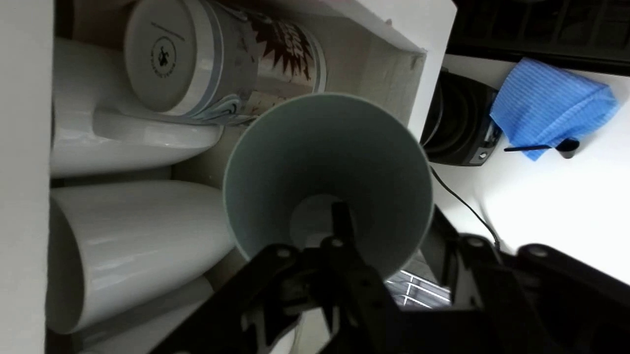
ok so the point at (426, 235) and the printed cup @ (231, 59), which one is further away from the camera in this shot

the printed cup @ (231, 59)

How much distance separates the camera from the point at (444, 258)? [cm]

13 cm

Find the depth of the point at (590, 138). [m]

0.60 m

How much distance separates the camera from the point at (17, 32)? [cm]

9 cm

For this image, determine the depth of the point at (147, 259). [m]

0.25 m

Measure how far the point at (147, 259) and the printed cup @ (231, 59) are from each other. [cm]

15 cm

